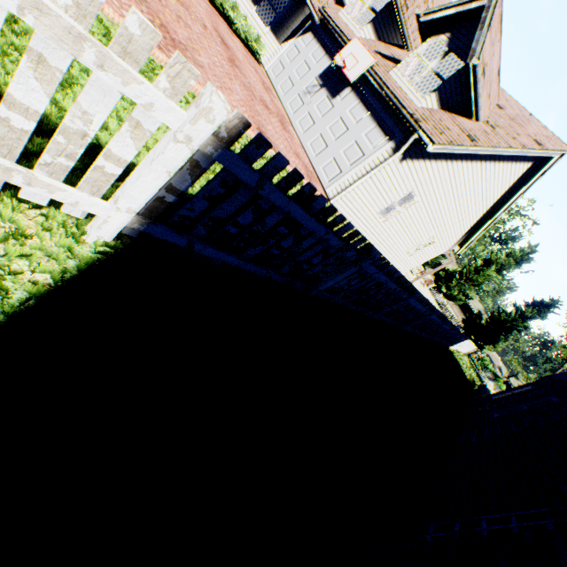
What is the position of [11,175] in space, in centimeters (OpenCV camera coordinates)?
(-144, -57, 150)

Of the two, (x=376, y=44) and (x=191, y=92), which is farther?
(x=376, y=44)

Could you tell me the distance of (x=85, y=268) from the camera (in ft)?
5.85

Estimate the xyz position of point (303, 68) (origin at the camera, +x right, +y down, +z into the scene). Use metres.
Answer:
(0.90, -9.73, 12.84)

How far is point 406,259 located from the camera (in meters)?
16.4

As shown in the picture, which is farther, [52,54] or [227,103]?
[227,103]

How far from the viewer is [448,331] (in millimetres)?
12039

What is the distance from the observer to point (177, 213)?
6.98 ft

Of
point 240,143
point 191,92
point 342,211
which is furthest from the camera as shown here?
point 342,211

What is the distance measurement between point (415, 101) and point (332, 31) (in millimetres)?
5806

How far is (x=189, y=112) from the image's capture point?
1.51 metres

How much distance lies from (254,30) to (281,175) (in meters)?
11.4

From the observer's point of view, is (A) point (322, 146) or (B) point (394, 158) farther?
(A) point (322, 146)

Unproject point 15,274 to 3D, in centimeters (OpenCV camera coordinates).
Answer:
(-144, -5, 152)

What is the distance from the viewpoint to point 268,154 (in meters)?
6.84

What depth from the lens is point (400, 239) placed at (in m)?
14.1

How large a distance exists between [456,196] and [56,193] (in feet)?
46.0

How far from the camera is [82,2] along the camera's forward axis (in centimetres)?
108

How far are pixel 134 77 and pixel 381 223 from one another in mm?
12163

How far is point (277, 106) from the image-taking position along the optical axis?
12148 millimetres

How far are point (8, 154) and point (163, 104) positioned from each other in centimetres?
84

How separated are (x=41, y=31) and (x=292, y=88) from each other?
14377 mm

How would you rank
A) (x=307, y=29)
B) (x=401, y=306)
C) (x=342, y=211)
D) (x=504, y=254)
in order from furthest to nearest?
(x=504, y=254)
(x=307, y=29)
(x=342, y=211)
(x=401, y=306)
